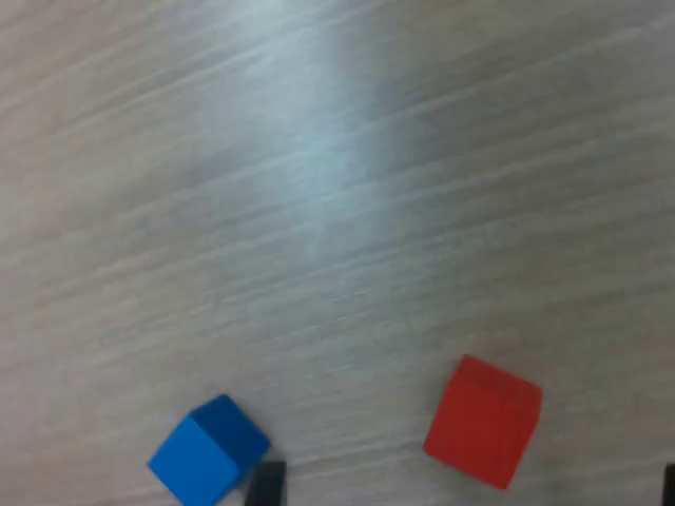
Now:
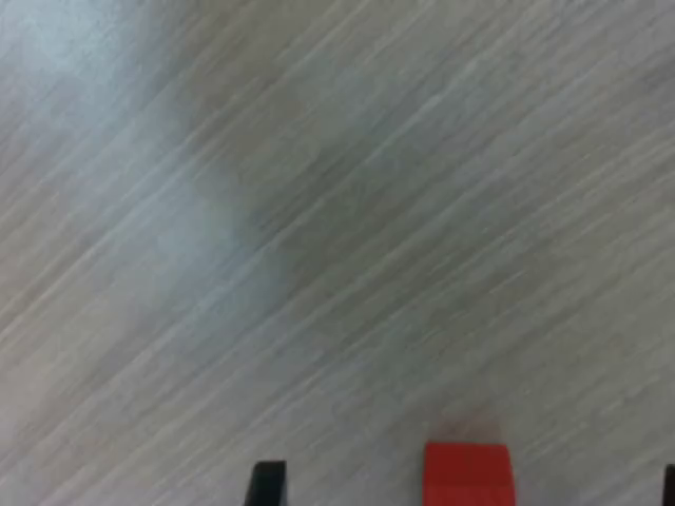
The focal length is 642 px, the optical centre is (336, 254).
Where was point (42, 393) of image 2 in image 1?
[144, 170]
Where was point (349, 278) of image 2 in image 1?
[463, 173]
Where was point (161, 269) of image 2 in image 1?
[295, 97]
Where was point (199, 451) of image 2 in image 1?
[256, 278]
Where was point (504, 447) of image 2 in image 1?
[539, 389]
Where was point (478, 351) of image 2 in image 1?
[556, 290]
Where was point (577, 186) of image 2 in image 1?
out of view
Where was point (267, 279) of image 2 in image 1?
[386, 144]
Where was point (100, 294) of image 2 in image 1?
[231, 100]
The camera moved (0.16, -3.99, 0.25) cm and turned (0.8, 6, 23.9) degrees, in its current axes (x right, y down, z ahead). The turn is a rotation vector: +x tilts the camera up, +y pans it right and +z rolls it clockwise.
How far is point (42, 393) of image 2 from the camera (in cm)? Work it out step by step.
In image 1: (144, 170)
Lens distortion: small
With the camera's turn undone = (144, 170) rotated by (-0.8, -6, -23.9) degrees = (53, 278)
Shift in y = 278 - 393 = -115 px
Pixels from centre = 278 - 254 = 24 px
Depth = (focal length * move down - pixels from centre * move ahead) / shift = (642 * (-3.99) - 24 * 0.25) / (-115) = (-2561.58 - 6) / (-115) = -2567.58 / (-115) = 22.3 cm
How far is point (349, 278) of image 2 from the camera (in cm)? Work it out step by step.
In image 1: (463, 173)
Lens distortion: small
With the camera's turn undone = (463, 173) rotated by (-0.8, -6, -23.9) degrees = (355, 153)
Shift in y = 153 - 278 = -125 px
Pixels from centre = 153 - 254 = -101 px
Depth = (focal length * move down - pixels from centre * move ahead) / shift = (642 * (-3.99) - (-101) * 0.25) / (-125) = (-2561.58 - (-25.25)) / (-125) = -2536.33 / (-125) = 20.3 cm
